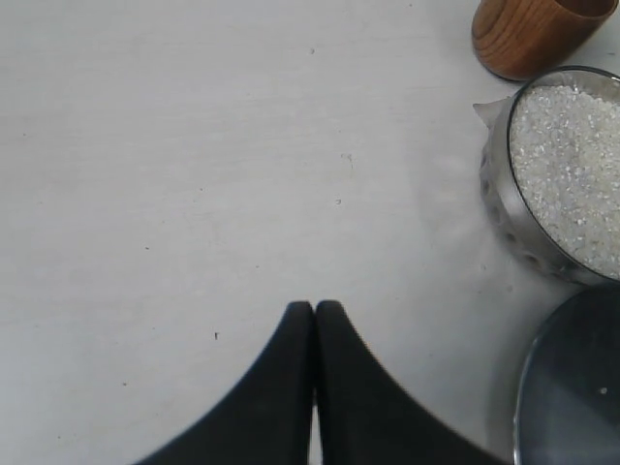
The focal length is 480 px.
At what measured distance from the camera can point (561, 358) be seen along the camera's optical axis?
297 mm

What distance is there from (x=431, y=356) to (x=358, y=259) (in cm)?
7.2

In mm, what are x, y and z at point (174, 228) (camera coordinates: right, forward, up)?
(-77, 277, -10)

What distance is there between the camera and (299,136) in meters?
0.319

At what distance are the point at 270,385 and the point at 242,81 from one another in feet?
0.894

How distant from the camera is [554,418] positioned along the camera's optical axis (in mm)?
284

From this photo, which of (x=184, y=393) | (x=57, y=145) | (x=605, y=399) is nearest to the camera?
(x=184, y=393)

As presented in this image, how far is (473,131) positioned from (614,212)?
0.108 m

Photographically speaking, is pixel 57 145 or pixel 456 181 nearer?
pixel 57 145

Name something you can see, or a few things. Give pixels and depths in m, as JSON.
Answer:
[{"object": "bowl", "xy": [552, 183], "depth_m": 0.286}]

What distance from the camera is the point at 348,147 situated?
1.068ft

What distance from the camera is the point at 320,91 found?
0.335m

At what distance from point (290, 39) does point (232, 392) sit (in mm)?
308

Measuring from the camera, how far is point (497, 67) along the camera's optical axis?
366 millimetres

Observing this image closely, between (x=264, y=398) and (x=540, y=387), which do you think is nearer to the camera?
(x=264, y=398)

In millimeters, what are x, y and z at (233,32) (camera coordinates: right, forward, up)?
(-52, 334, 125)

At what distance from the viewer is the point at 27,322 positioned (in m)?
0.242

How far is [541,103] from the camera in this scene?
0.304 meters
